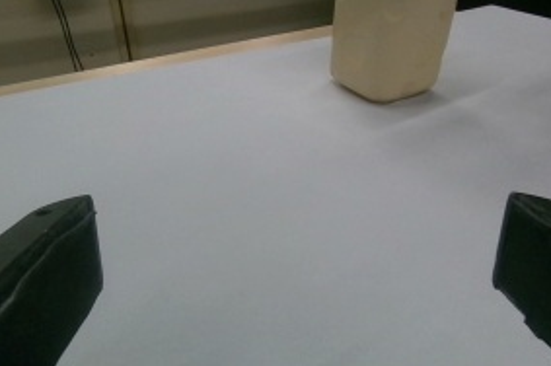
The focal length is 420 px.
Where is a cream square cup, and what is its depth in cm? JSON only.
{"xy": [394, 2], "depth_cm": 32.1}
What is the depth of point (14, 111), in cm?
36.8
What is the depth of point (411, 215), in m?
0.254
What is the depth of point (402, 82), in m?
0.361
